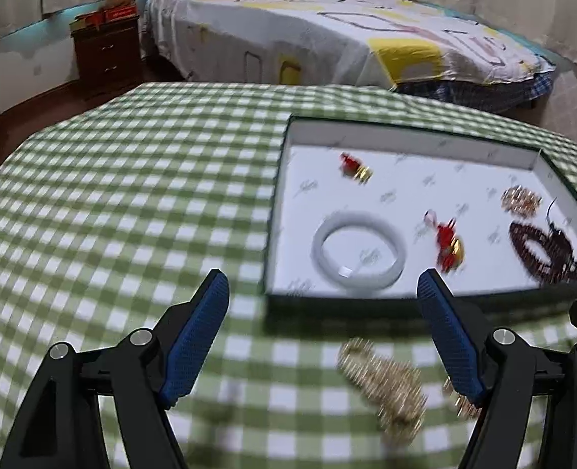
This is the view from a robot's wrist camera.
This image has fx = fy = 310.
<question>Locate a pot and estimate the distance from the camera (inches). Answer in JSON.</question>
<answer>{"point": null, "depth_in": null}</answer>
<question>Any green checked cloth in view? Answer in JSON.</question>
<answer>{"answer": true}</answer>
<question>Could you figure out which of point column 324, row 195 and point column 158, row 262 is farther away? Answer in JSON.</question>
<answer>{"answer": "point column 324, row 195"}</answer>
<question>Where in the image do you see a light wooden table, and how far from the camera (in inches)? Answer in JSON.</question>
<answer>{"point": null, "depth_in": null}</answer>
